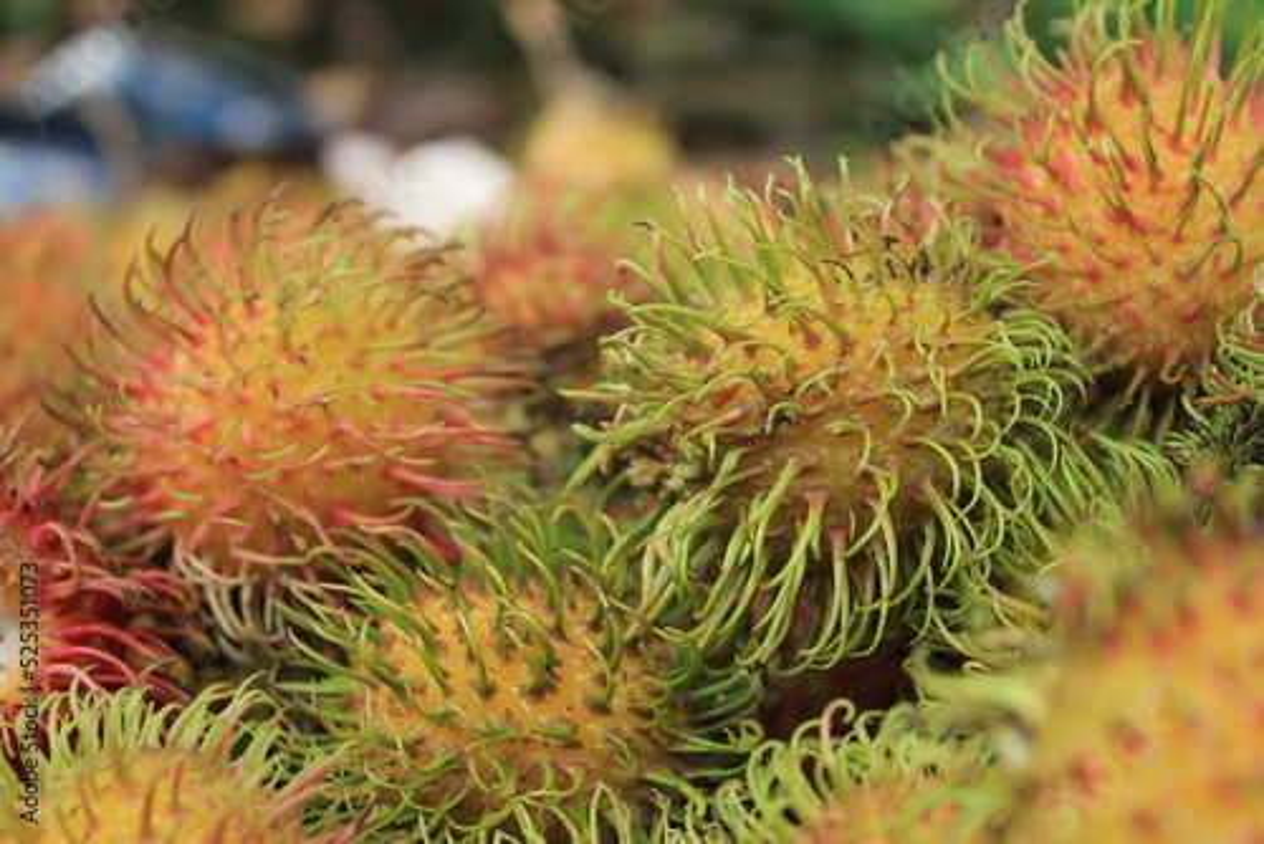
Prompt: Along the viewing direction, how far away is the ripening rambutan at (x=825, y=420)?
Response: Approx. 247 mm.

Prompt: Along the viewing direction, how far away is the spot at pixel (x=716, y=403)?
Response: Approx. 249 mm.

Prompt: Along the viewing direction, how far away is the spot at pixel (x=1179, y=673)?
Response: Approx. 198 mm.

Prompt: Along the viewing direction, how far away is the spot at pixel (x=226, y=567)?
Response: Approx. 269 mm.

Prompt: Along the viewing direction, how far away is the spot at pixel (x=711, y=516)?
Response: Approx. 252 mm.

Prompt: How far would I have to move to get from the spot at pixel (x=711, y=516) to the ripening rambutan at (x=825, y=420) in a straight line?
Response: Approx. 17 mm.

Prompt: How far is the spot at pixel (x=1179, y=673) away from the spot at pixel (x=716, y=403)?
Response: Approx. 69 mm.

